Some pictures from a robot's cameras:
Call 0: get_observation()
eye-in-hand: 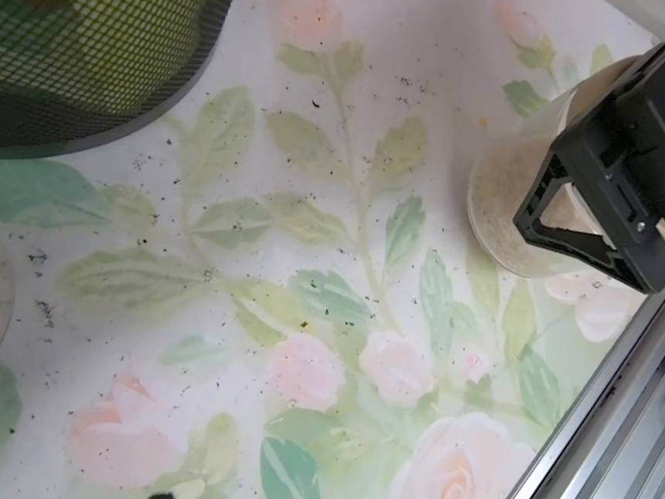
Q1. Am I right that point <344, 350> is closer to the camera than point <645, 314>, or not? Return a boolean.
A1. true

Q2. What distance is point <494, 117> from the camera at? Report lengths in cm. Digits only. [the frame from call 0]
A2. 32.5

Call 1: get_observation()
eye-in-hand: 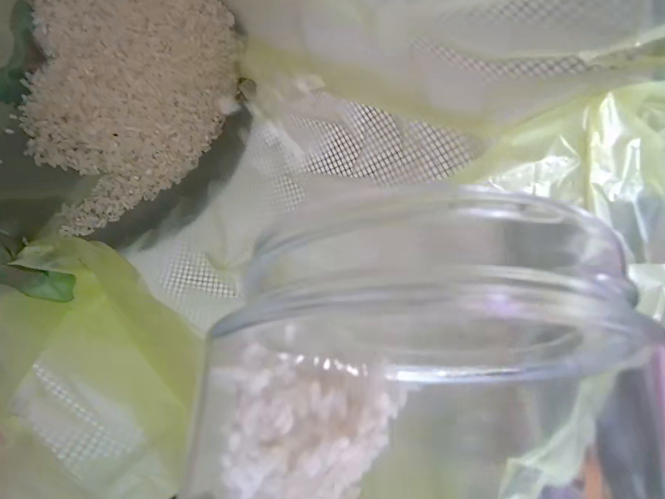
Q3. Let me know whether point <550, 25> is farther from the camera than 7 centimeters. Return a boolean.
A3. true

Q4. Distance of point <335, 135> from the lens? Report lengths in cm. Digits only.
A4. 27.3

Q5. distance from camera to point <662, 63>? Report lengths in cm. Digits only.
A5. 12.3

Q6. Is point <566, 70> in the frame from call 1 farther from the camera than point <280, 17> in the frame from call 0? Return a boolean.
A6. false

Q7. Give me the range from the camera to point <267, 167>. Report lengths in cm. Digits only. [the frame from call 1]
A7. 32.2

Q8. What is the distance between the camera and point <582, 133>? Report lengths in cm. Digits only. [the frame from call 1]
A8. 15.0

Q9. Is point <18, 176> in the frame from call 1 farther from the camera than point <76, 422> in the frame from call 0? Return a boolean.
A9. true

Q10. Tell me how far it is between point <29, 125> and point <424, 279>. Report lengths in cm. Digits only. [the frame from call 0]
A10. 18.7

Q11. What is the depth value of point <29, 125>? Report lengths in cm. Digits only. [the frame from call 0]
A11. 22.5

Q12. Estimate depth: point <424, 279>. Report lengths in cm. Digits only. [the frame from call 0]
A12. 29.2

